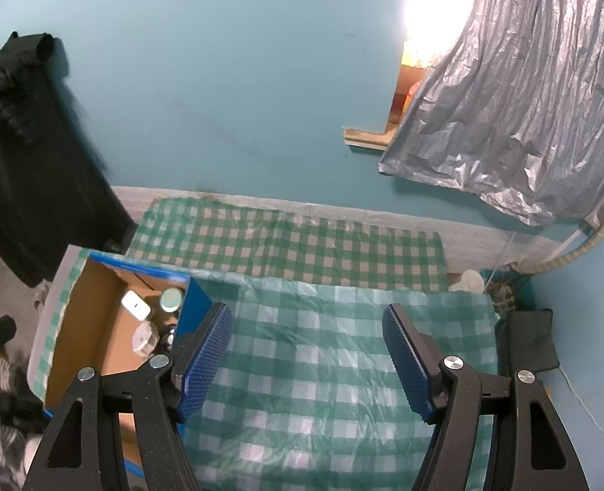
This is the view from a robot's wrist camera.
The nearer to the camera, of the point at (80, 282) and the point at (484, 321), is the point at (80, 282).
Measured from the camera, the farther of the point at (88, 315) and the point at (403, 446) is the point at (88, 315).
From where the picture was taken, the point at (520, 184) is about 53.0 centimetres away.
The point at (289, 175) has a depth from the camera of 81.6 centimetres.
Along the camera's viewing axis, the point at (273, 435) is 33.2 centimetres out.
